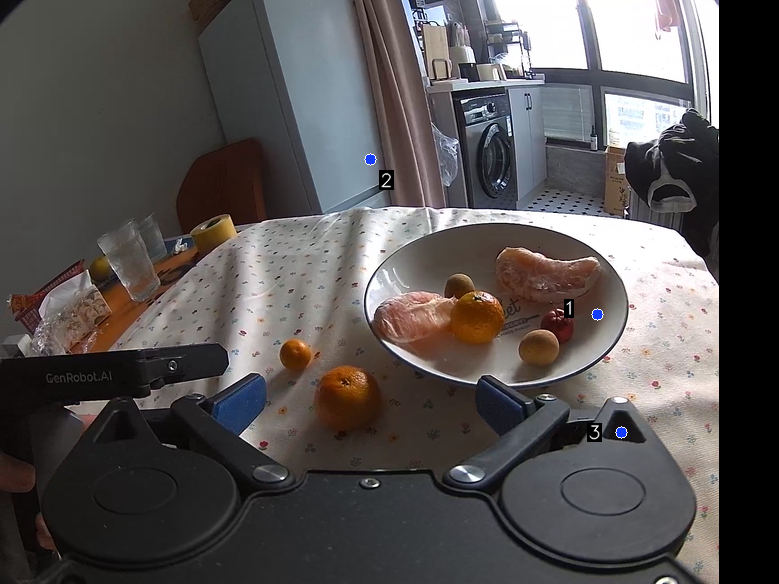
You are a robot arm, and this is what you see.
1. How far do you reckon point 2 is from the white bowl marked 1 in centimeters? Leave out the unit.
105.4
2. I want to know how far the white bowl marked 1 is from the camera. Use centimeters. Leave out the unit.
20.6
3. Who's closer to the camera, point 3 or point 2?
point 3
